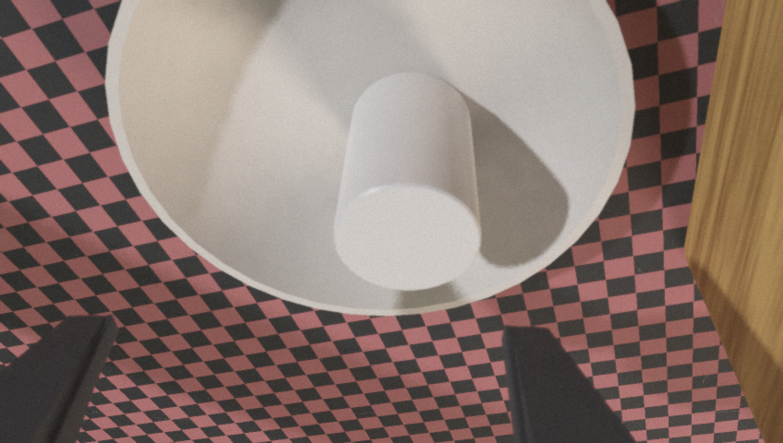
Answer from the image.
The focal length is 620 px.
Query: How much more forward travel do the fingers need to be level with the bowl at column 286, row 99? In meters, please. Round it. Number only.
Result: 0.08
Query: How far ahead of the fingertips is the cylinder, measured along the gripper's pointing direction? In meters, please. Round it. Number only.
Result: 0.03
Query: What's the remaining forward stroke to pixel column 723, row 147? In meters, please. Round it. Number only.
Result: 0.07
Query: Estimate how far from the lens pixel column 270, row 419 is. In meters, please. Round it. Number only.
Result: 0.31
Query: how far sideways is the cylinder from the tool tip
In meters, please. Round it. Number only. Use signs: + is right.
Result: +0.02
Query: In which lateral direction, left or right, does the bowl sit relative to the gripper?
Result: left
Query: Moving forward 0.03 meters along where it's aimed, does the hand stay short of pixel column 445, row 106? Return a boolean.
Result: True
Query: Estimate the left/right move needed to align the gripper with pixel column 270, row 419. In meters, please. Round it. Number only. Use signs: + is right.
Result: -0.05
